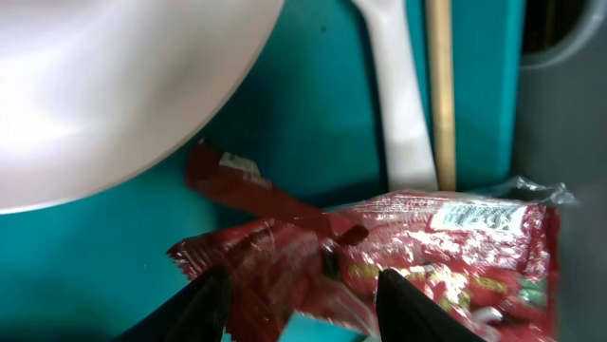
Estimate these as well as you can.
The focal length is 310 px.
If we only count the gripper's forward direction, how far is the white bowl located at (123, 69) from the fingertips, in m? It's 0.024 m.
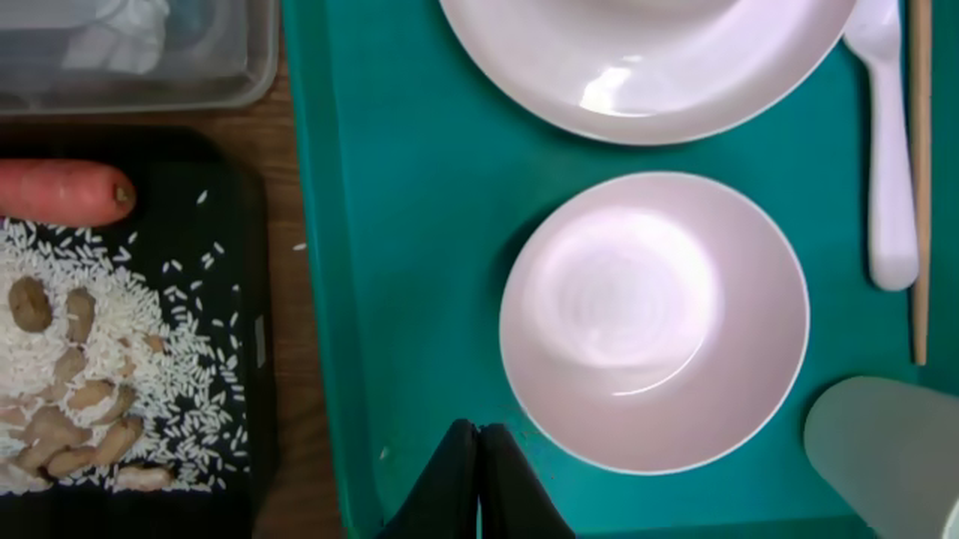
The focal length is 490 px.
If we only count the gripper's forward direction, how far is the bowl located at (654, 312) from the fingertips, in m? It's 0.127 m.
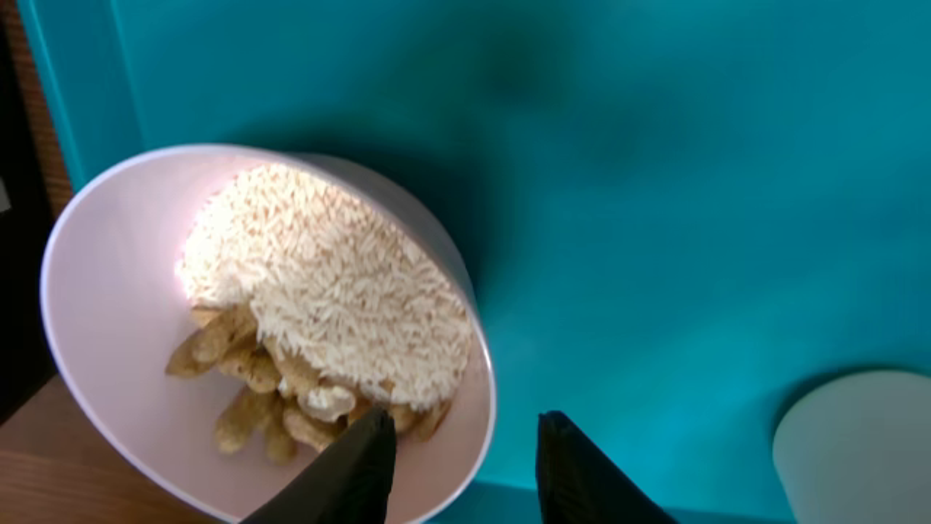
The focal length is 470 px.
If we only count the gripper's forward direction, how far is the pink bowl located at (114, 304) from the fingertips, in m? It's 0.044 m.
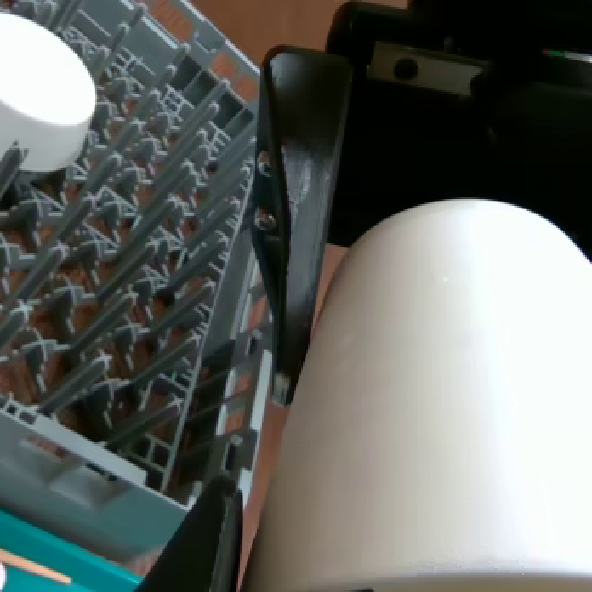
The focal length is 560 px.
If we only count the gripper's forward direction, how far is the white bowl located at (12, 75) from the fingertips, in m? It's 0.333 m.
